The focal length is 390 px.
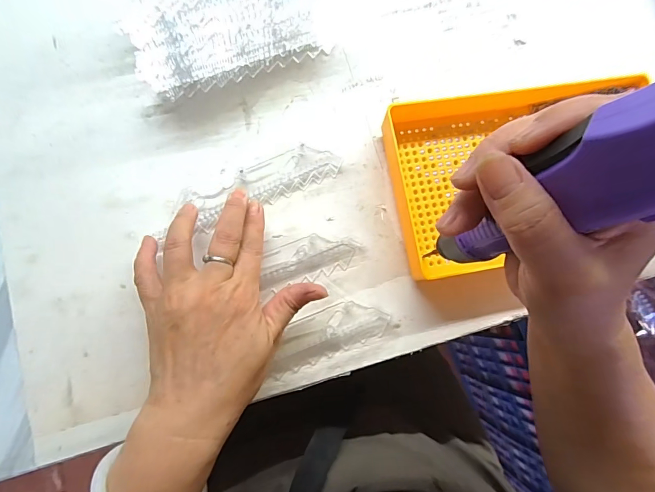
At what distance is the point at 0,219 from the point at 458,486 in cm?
46.5

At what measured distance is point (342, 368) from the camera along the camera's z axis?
0.324 m

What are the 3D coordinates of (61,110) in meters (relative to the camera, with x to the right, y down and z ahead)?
(-0.225, -0.115, 0.333)

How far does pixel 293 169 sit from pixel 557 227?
234 mm

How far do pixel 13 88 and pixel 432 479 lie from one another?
0.499 meters

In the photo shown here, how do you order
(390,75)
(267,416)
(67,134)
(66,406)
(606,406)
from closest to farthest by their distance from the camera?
(606,406), (66,406), (67,134), (390,75), (267,416)

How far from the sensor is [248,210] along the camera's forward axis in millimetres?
314

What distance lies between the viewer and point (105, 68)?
34.3 cm

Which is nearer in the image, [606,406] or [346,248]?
[606,406]

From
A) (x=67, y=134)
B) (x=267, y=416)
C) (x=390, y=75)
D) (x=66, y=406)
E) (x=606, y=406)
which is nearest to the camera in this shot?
(x=606, y=406)

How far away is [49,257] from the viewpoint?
0.314m

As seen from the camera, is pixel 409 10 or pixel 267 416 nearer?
pixel 409 10

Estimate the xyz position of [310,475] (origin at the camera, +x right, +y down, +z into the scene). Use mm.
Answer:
(-14, 190, 326)

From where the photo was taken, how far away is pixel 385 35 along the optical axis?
1.240 feet

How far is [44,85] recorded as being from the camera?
0.333 m

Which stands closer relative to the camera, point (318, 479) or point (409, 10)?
point (318, 479)

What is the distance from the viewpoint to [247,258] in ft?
0.946

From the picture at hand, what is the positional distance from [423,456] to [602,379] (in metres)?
0.223

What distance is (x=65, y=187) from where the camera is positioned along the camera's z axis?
323mm

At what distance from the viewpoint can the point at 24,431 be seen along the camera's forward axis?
0.295 metres

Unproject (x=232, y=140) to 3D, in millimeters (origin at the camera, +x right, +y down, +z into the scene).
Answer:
(-84, -93, 347)

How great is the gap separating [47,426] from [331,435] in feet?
0.739
